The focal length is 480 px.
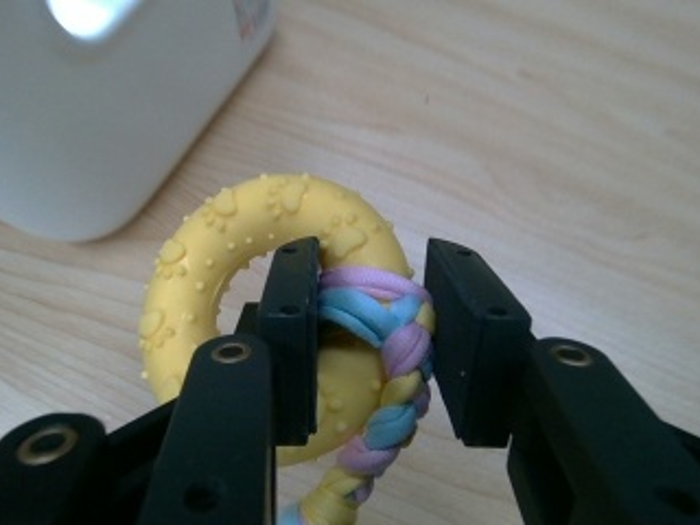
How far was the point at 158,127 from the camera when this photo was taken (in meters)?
0.18

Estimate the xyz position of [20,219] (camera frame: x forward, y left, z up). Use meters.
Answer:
(0.171, 0.122, 0.016)

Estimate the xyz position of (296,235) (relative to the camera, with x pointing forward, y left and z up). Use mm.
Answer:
(106, 12, 6)

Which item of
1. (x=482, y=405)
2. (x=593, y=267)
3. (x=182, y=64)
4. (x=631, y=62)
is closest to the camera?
(x=482, y=405)

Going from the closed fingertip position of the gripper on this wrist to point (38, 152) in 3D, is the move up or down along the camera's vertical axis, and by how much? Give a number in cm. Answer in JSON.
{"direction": "up", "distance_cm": 4.0}

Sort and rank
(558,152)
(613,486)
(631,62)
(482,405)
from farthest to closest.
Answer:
(631,62) > (558,152) > (482,405) > (613,486)

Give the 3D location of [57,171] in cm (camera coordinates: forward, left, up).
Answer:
(15.2, 9.6, 3.0)

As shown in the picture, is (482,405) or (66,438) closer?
(66,438)

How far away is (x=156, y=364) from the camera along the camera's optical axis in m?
0.10

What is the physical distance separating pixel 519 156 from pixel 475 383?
173 millimetres

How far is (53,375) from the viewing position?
0.597 ft

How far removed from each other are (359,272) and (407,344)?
0.055 feet

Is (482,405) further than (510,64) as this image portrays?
No

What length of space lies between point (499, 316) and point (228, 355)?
0.04m

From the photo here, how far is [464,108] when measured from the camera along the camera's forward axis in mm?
236

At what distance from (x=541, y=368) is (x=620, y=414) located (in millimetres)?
12

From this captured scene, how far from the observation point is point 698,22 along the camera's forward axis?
26.2cm

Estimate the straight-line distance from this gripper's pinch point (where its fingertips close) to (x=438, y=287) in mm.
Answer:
22

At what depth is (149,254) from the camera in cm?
20.2

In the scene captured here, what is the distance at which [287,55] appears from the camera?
0.806ft

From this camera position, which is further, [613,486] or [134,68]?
[134,68]

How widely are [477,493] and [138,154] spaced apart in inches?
6.99

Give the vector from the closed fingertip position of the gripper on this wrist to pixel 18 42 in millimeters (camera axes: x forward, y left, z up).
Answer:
(1, 87, 61)

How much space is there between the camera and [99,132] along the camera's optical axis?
0.507 ft

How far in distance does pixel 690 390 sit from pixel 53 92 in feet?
0.80

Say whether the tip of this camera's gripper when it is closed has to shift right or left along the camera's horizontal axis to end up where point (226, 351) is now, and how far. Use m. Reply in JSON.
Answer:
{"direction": "left", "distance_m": 0.024}

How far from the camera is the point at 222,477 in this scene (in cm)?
4.9
